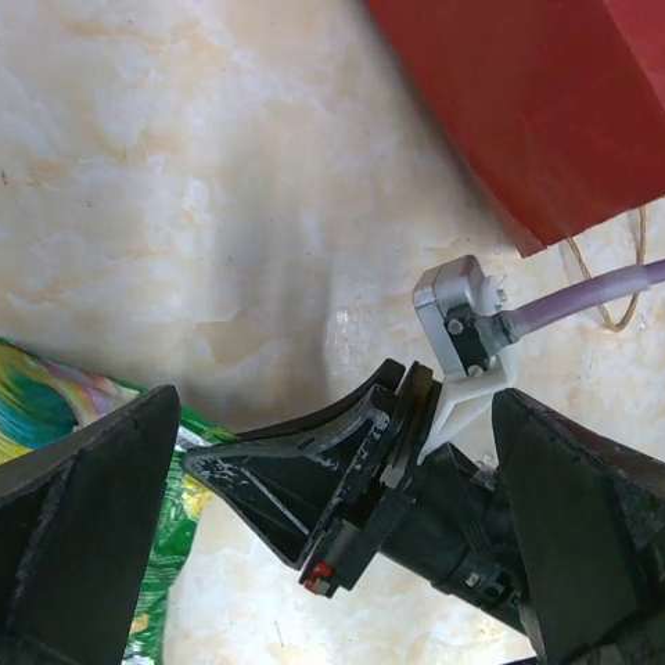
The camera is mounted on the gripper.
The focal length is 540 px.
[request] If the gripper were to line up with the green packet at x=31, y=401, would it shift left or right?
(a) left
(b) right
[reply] (a) left
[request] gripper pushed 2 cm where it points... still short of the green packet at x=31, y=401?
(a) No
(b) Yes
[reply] (b) Yes
